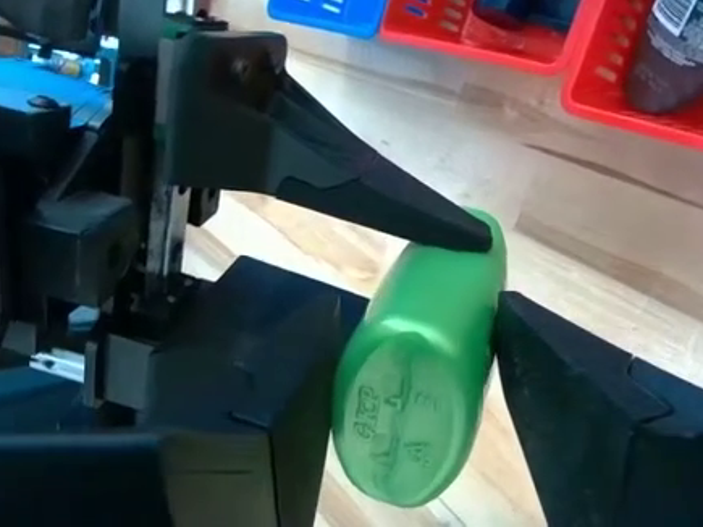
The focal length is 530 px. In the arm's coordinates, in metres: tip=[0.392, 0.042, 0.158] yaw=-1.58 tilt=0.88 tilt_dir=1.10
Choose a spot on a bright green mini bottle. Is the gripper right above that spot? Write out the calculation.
Bright green mini bottle: pixel (414, 367)
Spot straight below the gripper: (427, 325)
Error right in the image ≈ 0.012 m (measured parallel to the ground, though from here the point appears left of the landing spot)
Error up in the image ≈ -0.004 m
Image right, in the arm's axes = (cos(yaw), sin(yaw)) = (cos(-1.58), sin(-1.58)) = (-0.009, -1.000)
Image up, in the arm's axes = (-sin(yaw), cos(yaw)) = (1.000, -0.009)
Move = error right × image right + error up × image up = 0.012 × (-0.009, -1.000) + (-0.004) × (1.000, -0.009) = (-0.004, -0.012) m
Goal = tip + move = (0.392, 0.042) + (-0.004, -0.012) = (0.388, 0.030) m
Length of the move = √((-0.004)² + (-0.012)²) = 0.013 m
Lined up (within 0.02 m)? 0.013 < 0.02, so yes
